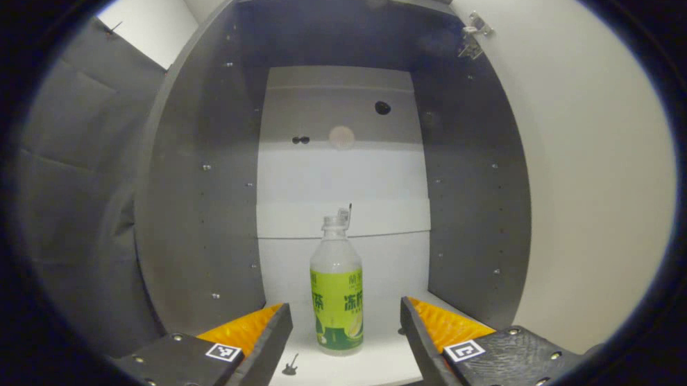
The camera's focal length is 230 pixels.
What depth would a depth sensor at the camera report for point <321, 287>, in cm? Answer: 24.8 cm.
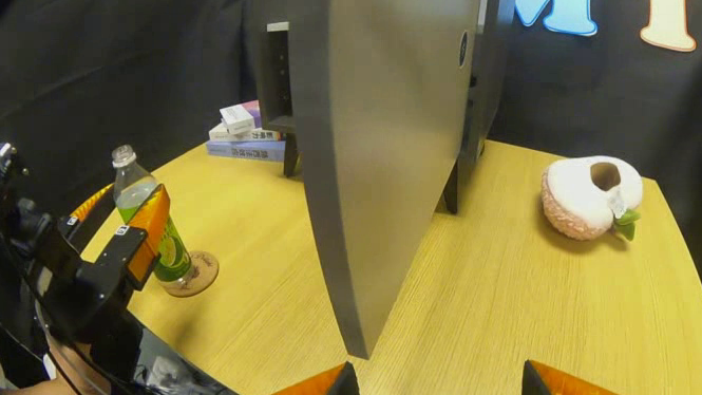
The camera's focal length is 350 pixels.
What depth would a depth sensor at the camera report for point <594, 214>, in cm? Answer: 36.7 cm.
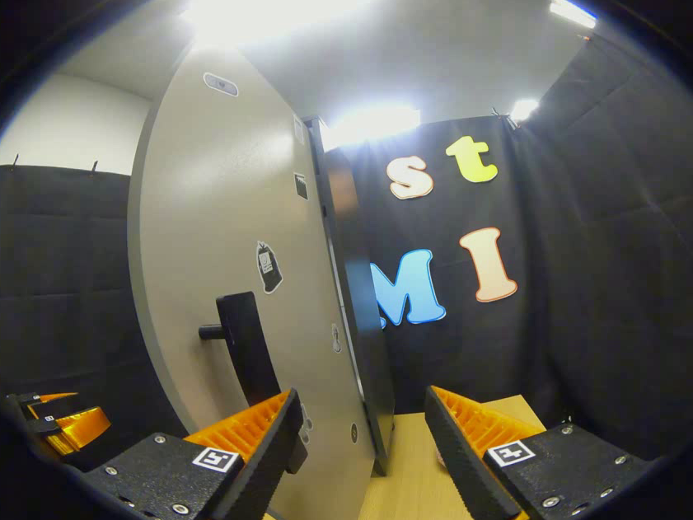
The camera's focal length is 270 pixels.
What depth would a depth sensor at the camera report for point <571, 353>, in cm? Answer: 55.6 cm.
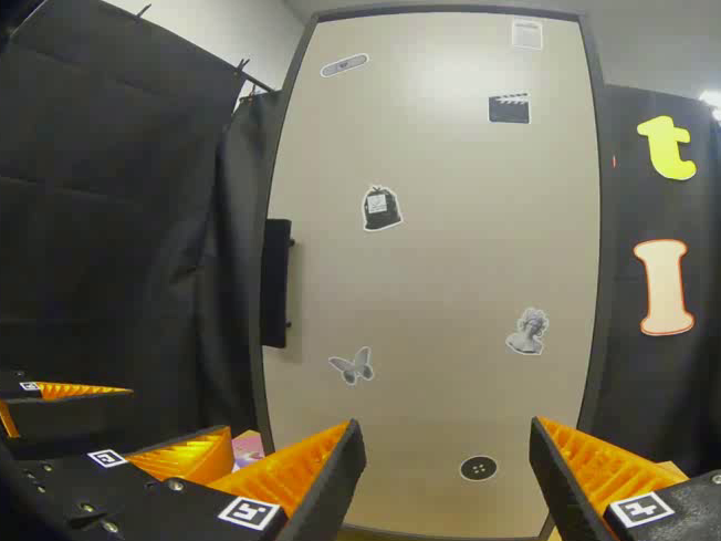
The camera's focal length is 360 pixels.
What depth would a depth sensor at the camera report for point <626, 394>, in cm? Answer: 76.1 cm.
